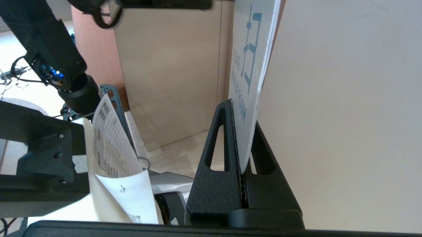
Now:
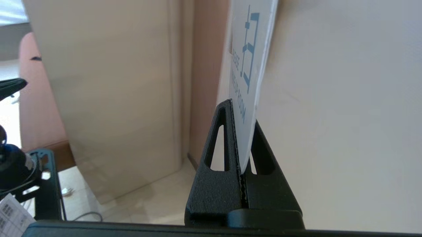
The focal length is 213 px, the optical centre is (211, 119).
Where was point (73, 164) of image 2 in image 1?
[128, 108]
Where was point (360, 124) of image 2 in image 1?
out of view
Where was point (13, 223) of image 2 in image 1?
[109, 121]
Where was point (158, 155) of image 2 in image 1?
[201, 108]
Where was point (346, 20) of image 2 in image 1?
out of view
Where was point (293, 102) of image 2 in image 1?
[382, 10]
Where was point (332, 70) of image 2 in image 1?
out of view
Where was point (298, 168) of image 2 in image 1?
[374, 89]
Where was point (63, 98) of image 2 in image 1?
[122, 39]
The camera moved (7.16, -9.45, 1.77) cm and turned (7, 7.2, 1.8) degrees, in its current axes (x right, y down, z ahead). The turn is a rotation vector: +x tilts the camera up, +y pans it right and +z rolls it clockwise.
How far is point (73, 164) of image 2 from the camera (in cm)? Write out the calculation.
Same point in image 1: (128, 108)
Lens distortion: small
Corrected for the turn = (128, 108) rotated by (-7, -7.2, -1.8) degrees = (95, 137)
Parallax in y = 137 - 164 = -27 px
Pixels from centre = 137 - 119 = 18 px
Depth = (focal length × move down - pixels from centre × move ahead) / parallax = (213 × (-9.45) - 18 × 1.77) / (-27) = (-2012.85 - 31.86) / (-27) = -2044.71 / (-27) = 75.7 cm
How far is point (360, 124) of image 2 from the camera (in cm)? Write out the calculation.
Same point in image 1: out of view, so can't triangulate
Depth ≈ 24.1 cm
